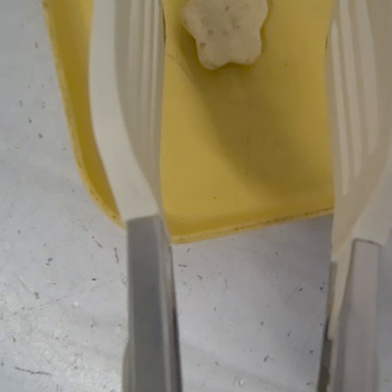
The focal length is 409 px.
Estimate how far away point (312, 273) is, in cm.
16.5
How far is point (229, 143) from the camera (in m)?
0.154
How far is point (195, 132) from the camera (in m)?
0.153
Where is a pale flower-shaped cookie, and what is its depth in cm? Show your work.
Position in the image: (225, 20)
Edge pixels: (189, 1), (262, 49)
Span in pixels = √((262 - 189)² + (49 - 1)²) = 87 px
Real span ≈ 3.0 cm
Depth = focal length · real span / span in pixels = 409 · 3.0 / 87 = 14.1 cm
